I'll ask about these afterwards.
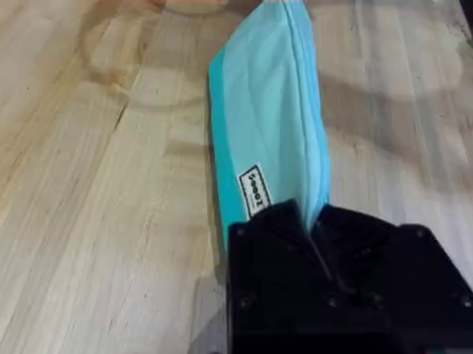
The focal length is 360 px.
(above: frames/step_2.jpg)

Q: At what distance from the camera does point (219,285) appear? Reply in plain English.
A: Roughly 0.242 meters from the viewpoint.
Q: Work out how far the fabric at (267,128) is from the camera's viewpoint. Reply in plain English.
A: Estimated at 0.219 meters.
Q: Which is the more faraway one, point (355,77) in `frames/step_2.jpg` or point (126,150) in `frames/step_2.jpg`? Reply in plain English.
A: My answer is point (355,77) in `frames/step_2.jpg`.
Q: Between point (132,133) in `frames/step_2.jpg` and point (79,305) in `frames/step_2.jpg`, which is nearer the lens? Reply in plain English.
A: The nearer one is point (79,305) in `frames/step_2.jpg`.
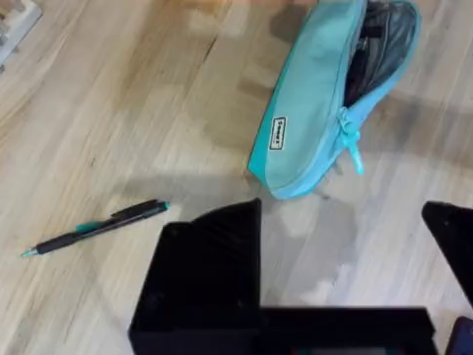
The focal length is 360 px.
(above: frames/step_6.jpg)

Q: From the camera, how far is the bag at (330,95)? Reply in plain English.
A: It's about 0.316 meters away.
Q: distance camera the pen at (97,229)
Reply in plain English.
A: About 0.367 meters.
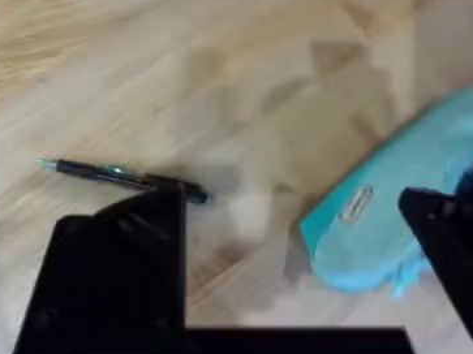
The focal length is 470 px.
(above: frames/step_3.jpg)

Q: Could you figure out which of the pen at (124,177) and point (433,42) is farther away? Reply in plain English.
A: Point (433,42).
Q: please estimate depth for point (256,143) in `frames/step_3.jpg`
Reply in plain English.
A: It's 0.422 meters away.
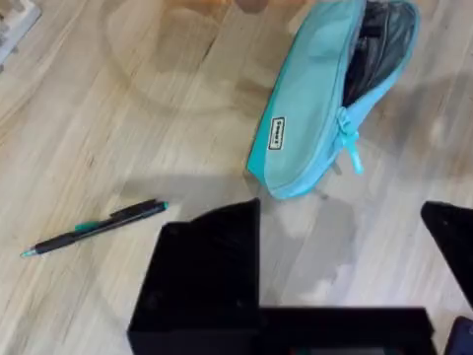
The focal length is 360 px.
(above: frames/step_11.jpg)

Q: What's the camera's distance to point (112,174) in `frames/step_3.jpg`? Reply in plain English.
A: It's roughly 0.387 meters from the lens.
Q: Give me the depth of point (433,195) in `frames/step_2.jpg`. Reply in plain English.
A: Maybe 0.320 meters.
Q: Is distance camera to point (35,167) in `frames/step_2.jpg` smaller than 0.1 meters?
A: No.
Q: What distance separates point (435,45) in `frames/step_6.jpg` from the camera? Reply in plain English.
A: The camera is 0.423 meters from point (435,45) in `frames/step_6.jpg`.
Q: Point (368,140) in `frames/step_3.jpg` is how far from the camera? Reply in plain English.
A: I'd say 0.443 meters.
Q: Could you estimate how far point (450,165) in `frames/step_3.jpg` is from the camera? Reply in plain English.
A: It's 0.376 meters away.
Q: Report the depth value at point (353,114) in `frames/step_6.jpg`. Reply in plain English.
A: 0.316 meters from the camera.
